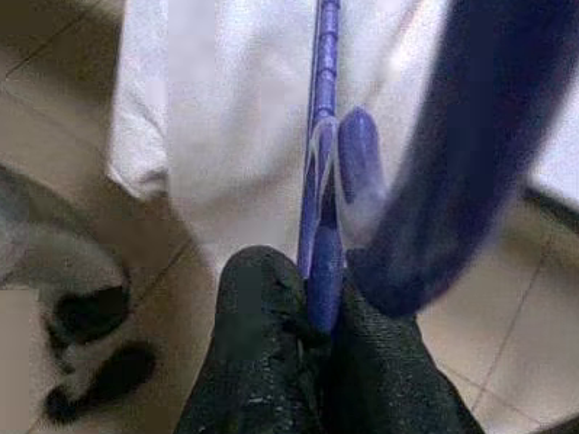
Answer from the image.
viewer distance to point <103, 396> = 88.2 centimeters
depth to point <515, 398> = 94.2 centimeters
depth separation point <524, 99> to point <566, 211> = 24.0 centimeters
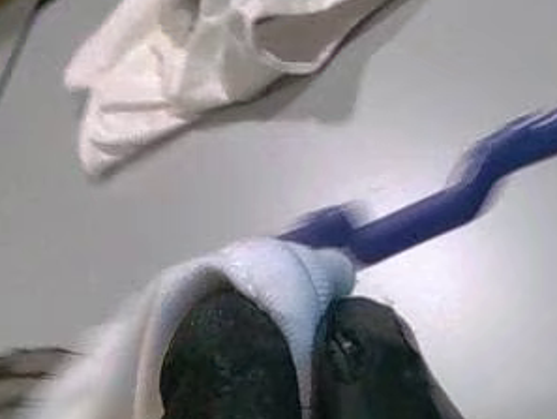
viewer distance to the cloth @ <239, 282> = 8.5 centimeters
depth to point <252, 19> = 45.3 centimeters
